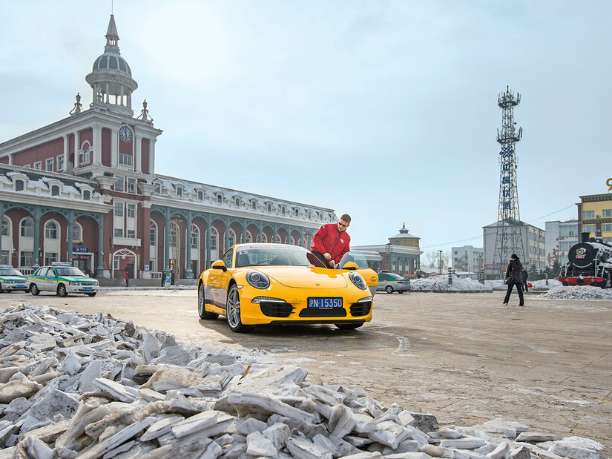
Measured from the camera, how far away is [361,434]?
7.56ft

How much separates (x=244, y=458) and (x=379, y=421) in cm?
71

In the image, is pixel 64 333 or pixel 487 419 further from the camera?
pixel 64 333

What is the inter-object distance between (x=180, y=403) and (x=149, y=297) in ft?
55.7

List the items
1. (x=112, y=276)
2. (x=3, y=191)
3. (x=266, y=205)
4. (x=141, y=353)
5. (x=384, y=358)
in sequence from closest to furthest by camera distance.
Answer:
(x=141, y=353), (x=384, y=358), (x=3, y=191), (x=112, y=276), (x=266, y=205)

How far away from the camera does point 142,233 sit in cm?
5230

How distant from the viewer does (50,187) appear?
44.6 metres

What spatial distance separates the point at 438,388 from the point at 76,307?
12.0 m

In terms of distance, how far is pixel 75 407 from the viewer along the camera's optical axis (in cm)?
282

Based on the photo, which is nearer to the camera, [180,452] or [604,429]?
[180,452]

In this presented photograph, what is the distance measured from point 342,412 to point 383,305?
1281cm

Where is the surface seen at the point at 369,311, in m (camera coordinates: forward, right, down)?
(7.21, 0.87, 1.14)

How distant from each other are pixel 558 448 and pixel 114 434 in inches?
80.5

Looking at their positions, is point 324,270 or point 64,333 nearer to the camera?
point 64,333

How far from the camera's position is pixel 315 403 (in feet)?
7.82

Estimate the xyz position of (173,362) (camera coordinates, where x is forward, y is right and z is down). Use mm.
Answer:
(3746, -951, 957)

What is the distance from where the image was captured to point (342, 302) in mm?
6894

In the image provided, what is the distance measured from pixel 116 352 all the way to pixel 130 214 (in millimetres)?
50129

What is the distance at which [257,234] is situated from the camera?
67211 mm

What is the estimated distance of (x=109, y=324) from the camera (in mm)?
5950

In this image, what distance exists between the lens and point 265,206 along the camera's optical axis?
225 feet

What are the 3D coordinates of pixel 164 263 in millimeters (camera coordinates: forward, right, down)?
(54873, -14951, 3607)

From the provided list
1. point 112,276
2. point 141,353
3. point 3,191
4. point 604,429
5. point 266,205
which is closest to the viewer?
point 604,429
